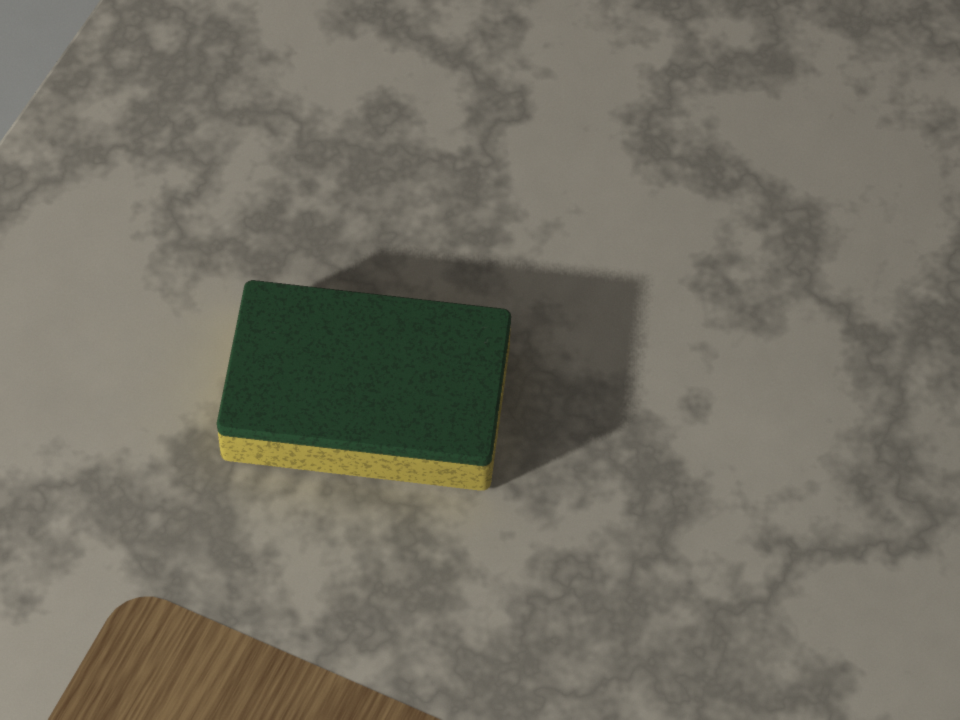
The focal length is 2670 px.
Width of the sponge at pixel 365,385 greater than 3 centimeters?
yes
What's the real length of the sponge at pixel 365,385, longest dimension? No need to be exact.
10 centimeters
